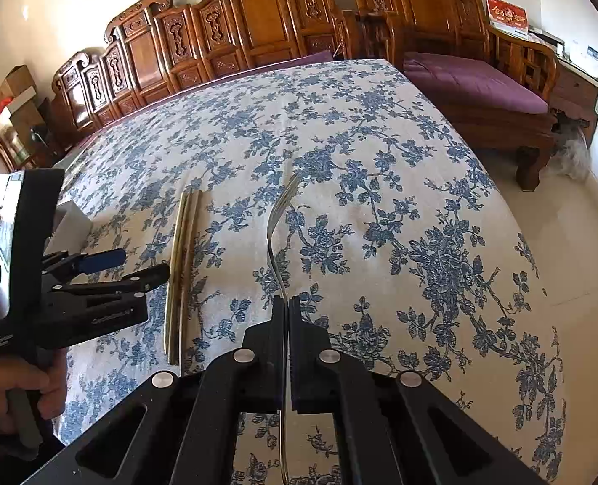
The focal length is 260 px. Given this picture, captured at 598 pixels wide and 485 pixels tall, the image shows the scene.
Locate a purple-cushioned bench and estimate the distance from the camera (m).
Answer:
(477, 84), 0.566 m

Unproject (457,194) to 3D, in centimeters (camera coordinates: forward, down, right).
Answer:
(21.6, -4.6, 15.5)

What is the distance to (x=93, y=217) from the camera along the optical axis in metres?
0.325

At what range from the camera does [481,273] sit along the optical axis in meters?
0.166

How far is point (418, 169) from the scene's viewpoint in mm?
246

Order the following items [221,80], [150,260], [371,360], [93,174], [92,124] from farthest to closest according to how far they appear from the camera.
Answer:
[92,124]
[221,80]
[93,174]
[150,260]
[371,360]

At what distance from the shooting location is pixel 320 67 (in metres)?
0.517

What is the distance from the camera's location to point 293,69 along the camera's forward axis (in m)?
0.544

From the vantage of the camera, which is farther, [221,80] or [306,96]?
[221,80]

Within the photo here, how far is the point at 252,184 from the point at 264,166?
0.032 metres

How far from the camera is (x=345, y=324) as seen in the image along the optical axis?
16.8cm

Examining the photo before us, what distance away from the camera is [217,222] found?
25.2 cm

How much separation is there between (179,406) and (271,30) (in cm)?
137.3

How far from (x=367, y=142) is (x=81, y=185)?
59.0 centimetres

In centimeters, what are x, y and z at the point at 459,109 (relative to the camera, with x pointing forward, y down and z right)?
(59.5, -39.7, 49.1)

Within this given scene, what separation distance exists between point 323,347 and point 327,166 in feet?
0.726

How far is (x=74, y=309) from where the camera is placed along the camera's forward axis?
0.331ft

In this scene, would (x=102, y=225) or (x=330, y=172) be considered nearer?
(x=330, y=172)

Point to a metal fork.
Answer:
(275,219)
